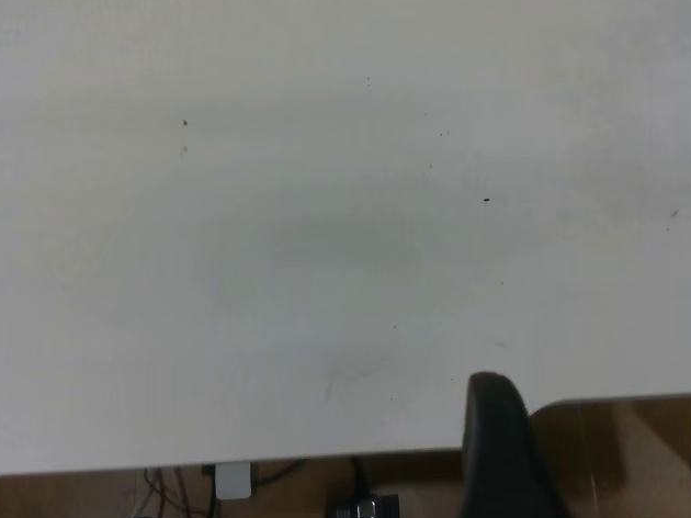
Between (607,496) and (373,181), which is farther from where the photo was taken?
(607,496)

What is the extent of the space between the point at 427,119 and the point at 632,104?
14.3 cm

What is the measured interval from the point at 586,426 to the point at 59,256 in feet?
3.37

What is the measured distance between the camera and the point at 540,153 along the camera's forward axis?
458mm

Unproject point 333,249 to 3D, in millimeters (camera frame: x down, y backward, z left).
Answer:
(-6, -437, 8)

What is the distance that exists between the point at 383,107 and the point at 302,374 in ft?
0.64

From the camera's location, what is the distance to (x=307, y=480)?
1.17 m

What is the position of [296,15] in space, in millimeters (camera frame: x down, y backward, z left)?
(-177, -496, 35)

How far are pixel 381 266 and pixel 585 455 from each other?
0.92 meters

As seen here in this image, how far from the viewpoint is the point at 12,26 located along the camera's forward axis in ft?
1.61

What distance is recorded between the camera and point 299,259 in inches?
17.11

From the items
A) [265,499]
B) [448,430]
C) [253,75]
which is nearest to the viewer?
[448,430]

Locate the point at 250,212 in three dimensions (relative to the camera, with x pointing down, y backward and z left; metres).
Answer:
(-0.031, -0.446, 0.063)

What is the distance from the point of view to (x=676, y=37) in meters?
0.49

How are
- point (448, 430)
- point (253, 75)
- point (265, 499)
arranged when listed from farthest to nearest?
point (265, 499), point (253, 75), point (448, 430)

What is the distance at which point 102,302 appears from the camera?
42.5 cm

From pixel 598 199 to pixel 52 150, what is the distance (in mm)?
366

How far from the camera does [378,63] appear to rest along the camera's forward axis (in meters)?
0.48

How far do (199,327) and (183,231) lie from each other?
66 millimetres

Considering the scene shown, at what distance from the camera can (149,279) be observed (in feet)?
1.41

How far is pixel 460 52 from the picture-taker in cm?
48.5

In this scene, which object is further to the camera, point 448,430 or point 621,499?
point 621,499
